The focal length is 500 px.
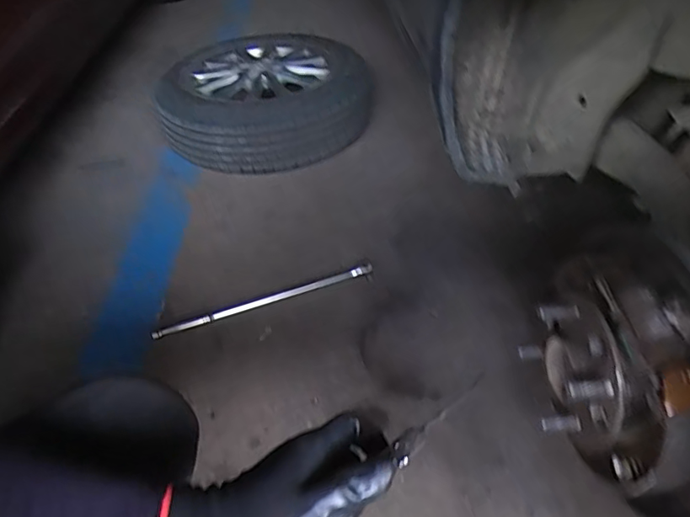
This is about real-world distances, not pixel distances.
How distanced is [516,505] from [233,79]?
3.772 ft

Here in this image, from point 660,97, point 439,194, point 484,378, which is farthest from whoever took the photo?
point 439,194

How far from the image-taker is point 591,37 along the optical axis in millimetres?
647

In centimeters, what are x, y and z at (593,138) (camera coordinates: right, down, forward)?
(34.1, -16.6, 69.9)

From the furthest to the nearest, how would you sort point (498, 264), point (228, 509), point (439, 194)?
point (439, 194) > point (498, 264) > point (228, 509)

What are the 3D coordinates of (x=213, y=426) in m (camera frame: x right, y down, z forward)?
(-0.210, 0.267, 0.790)

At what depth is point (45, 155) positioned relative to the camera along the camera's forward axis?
4.461 ft

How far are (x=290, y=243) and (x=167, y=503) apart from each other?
0.809 m

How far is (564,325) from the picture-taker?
0.449 m

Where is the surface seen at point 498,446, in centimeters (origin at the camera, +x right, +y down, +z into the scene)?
(21.7, 26.8, 73.4)

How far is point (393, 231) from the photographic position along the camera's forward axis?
1.122m

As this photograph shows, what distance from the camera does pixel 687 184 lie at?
0.574 metres

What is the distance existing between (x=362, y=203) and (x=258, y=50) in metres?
0.694

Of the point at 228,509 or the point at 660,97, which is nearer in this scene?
the point at 228,509

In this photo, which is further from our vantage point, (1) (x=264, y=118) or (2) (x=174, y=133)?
(2) (x=174, y=133)

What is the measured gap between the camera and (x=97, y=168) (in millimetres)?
1389

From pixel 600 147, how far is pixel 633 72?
0.115 metres

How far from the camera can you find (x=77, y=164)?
1.377 m

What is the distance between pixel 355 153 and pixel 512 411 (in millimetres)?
722

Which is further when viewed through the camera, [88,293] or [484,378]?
[88,293]

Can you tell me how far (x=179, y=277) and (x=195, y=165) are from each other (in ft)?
1.087

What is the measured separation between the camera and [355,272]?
982 millimetres

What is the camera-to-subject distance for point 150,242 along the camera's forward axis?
119.5 centimetres
